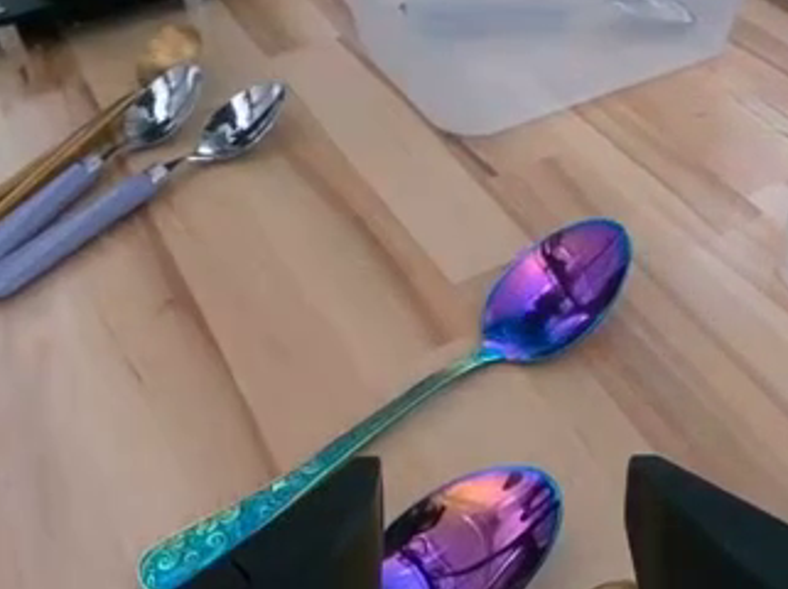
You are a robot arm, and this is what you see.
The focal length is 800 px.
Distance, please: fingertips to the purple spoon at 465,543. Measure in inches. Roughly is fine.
5
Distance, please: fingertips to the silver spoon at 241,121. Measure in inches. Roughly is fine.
12
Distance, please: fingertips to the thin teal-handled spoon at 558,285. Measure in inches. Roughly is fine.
7
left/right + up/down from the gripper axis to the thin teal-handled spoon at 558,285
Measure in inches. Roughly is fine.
1 right, then 1 down
